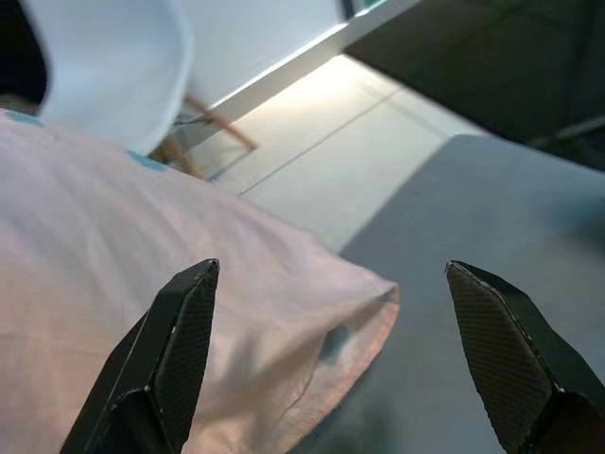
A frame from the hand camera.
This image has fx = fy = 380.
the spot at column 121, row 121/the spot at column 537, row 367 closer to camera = the spot at column 537, row 367
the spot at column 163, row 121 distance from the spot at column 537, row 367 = 85.9 cm
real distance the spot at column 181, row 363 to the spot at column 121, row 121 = 92.1 cm
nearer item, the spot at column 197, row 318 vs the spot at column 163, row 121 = the spot at column 197, row 318
